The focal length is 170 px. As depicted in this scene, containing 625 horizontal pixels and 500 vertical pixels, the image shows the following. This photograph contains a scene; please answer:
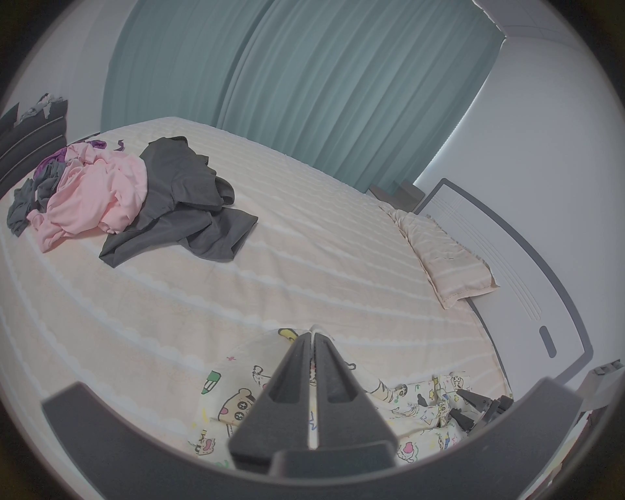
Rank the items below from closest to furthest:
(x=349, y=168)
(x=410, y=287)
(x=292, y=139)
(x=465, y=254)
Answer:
(x=410, y=287)
(x=465, y=254)
(x=292, y=139)
(x=349, y=168)

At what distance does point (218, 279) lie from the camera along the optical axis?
0.784 ft

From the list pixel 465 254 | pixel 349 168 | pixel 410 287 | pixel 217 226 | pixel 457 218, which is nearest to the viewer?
pixel 217 226

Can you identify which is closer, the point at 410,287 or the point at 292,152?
the point at 410,287

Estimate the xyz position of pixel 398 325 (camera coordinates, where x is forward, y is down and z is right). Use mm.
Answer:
(345, 174, 201)

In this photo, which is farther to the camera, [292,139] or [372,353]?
[292,139]

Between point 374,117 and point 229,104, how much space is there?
110.2 centimetres

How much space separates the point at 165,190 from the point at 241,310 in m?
0.264

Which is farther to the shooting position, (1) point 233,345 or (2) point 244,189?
(2) point 244,189

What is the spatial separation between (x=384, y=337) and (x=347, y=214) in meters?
0.496

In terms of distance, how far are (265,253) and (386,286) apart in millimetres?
332

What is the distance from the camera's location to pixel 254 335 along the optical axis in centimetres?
20.6

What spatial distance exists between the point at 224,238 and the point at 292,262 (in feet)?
0.460

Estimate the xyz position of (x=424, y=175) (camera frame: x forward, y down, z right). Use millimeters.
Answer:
(1289, -683, 1039)

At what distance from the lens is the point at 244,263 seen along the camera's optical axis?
28.4cm

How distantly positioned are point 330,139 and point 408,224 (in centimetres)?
87.0

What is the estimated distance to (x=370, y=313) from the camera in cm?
33.5

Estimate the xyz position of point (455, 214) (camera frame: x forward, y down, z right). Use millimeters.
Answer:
(921, -246, 981)

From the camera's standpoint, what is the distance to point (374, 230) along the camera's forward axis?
0.697m

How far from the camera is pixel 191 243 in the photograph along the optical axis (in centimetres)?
24.8

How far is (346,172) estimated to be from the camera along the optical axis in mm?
1343

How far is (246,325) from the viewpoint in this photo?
0.695ft

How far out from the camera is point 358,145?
1190 millimetres
